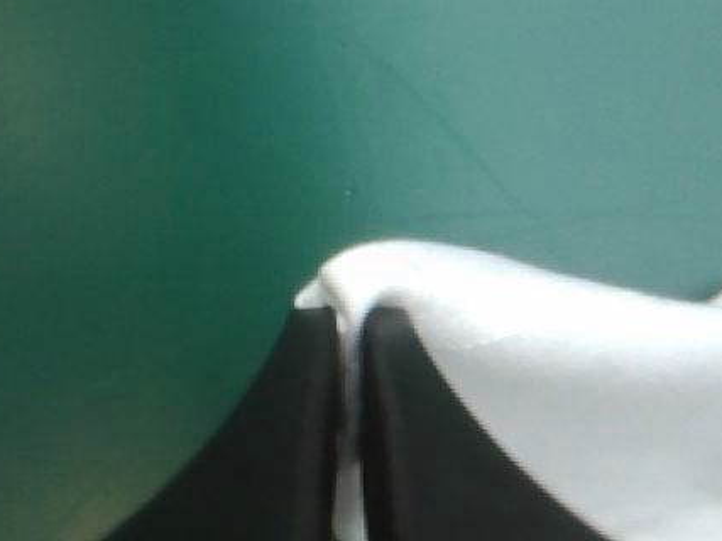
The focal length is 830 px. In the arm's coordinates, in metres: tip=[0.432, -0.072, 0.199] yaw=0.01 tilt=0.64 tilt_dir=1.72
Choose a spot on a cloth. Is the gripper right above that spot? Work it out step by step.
Cloth: pixel (717, 433)
Going straight down, the gripper lands at: (403, 369)
Offset right in the picture ≈ 0.079 m
Offset up in the picture ≈ -0.018 m
Picture right, in the arm's axes = (cos(yaw), sin(yaw)) = (cos(0.01), sin(0.01)) = (1.000, 0.010)
Picture up, in the arm's axes = (-sin(yaw), cos(yaw)) = (-0.010, 1.000)
Move = offset right * picture right + offset up * picture up = 0.079 * (1.000, 0.010) + (-0.018) * (-0.010, 1.000) = (0.079, -0.017) m
New position = tip + move = (0.432, -0.072) + (0.079, -0.017) = (0.511, -0.089) m
Distance to move = sqrt(0.079^2 + (-0.017)^2) = 0.081 m
Lined up (within 0.02 m)? 0.081 >= 0.02, so no
